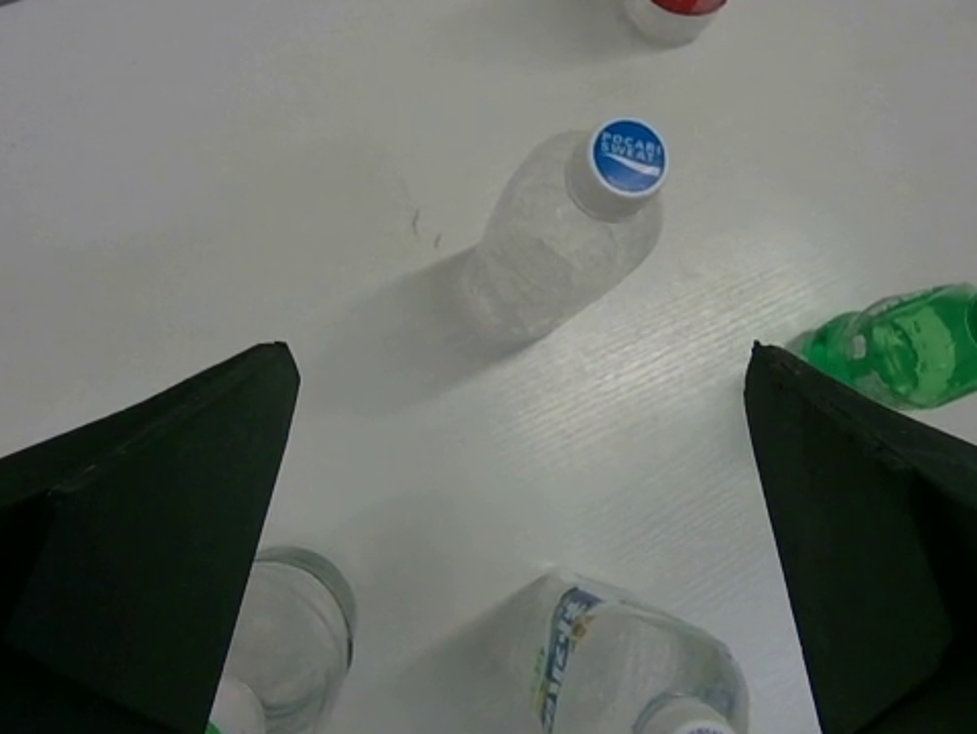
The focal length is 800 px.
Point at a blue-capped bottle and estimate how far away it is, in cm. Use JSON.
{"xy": [573, 224], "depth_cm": 28.0}
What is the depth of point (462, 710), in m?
0.396
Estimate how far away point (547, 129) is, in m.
0.487
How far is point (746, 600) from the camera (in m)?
0.430
